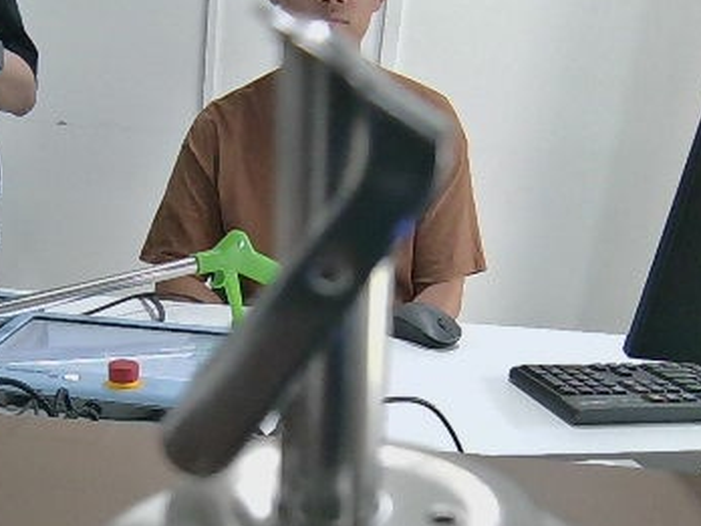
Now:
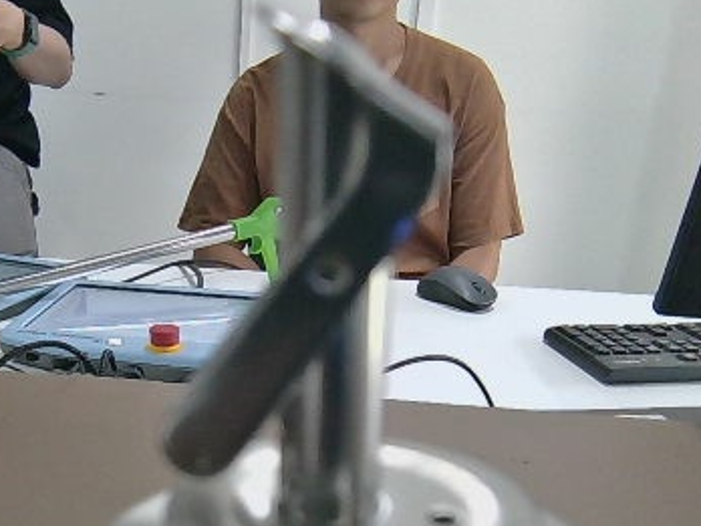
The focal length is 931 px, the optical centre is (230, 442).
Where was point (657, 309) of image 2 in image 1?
[627, 349]
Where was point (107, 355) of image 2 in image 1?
[62, 392]
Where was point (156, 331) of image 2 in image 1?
[114, 367]
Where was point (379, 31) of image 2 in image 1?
hidden
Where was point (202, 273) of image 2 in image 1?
[163, 306]
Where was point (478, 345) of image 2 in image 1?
[444, 383]
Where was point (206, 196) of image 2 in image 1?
[168, 228]
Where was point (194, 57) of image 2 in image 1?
[158, 89]
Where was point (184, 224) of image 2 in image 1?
[146, 256]
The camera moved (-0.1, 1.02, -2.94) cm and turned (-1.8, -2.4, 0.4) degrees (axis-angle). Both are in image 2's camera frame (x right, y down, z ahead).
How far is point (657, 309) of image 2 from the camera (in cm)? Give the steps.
In image 1: (627, 349)
Lens distortion: small
Without the rotation = (627, 349) rotated by (1.8, 2.4, -0.4) degrees = (675, 314)
Disparity in x = 675 - 657 = 18 px
Pixels from centre = 675 - 230 = 445 px
Depth = (focal length × move right - pixels from centre × move ahead) / disparity = (931 × (-0.1) - 445 × (-2.94)) / 18 = (-93.1 - (-1308.3)) / 18 = 1215.2 / 18 = 67.5 cm
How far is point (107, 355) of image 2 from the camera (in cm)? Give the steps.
In image 1: (62, 392)
Lens distortion: small
Without the rotation = (62, 392) rotated by (1.8, 2.4, -0.4) degrees = (101, 364)
Disparity in y = 364 - 355 = 9 px, too small to triangulate
Depth ≈ 74.8 cm
